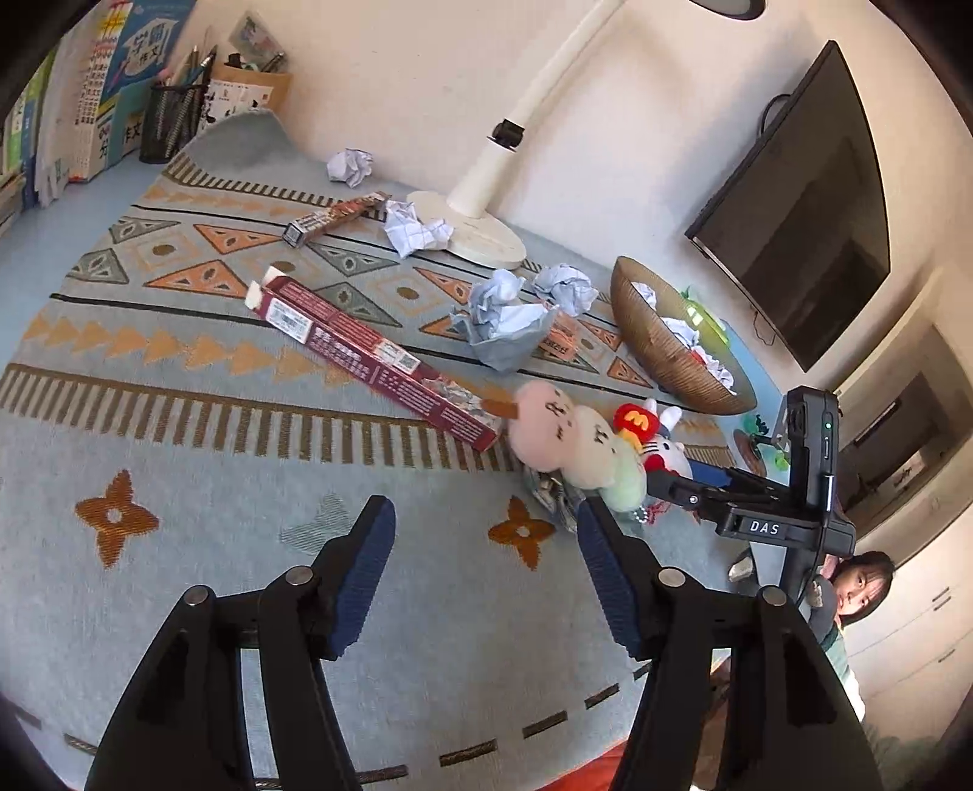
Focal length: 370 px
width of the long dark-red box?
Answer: 27mm
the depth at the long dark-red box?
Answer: 186mm
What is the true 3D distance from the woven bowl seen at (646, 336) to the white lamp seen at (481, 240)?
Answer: 206mm
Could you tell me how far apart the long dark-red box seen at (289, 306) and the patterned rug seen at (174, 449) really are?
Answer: 102mm
